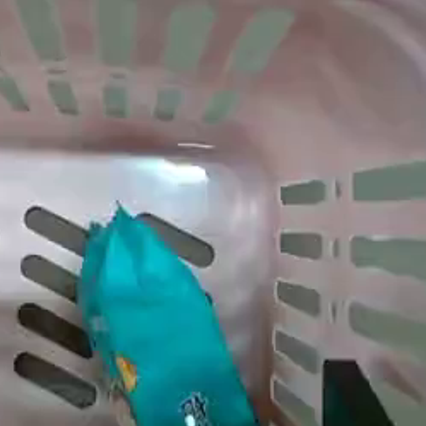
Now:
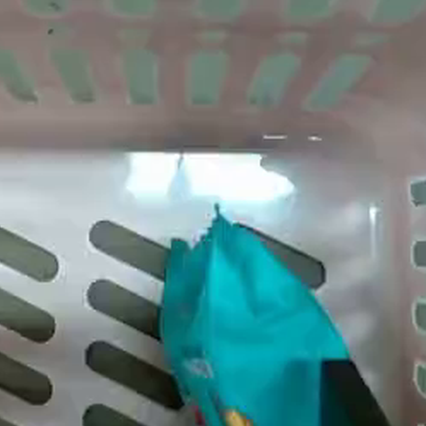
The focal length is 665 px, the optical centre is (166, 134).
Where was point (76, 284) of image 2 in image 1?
[11, 258]
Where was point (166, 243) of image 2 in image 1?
[86, 226]
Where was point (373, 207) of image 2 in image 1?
[255, 204]
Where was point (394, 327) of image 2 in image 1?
[263, 299]
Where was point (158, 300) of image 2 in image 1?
[77, 272]
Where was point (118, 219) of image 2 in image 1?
[48, 206]
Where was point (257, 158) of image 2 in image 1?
[161, 160]
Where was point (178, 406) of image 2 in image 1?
[89, 355]
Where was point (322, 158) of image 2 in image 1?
[217, 161]
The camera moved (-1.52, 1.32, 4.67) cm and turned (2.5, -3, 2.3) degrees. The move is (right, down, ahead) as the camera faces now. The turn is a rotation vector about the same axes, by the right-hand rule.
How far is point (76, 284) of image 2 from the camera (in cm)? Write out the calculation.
Same point in image 1: (11, 258)
Lens distortion: small
Corrected for the turn = (11, 258) rotated by (-2.5, 3, -2.3) degrees = (52, 292)
Shift in x = 52 - 76 = -24 px
Pixels from centre = 52 - 166 = -114 px
Depth = (focal length · move right - pixels from centre · move ahead) / shift = (665 · (-1.52) - (-114) · 4.67) / (-24) = (-1010.8 - (-532.38)) / (-24) = -478.42 / (-24) = 19.9 cm
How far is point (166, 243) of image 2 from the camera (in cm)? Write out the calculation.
Same point in image 1: (86, 226)
Lens distortion: small
Corrected for the turn = (86, 226) rotated by (-2.5, 3, -2.3) degrees = (125, 258)
Shift in x = 125 - 166 = -41 px
Pixels from centre = 125 - 166 = -41 px
Depth = (focal length · move right - pixels from centre · move ahead) / shift = (665 · (-1.52) - (-41) · 4.67) / (-41) = (-1010.8 - (-191.47)) / (-41) = -819.33 / (-41) = 20.0 cm
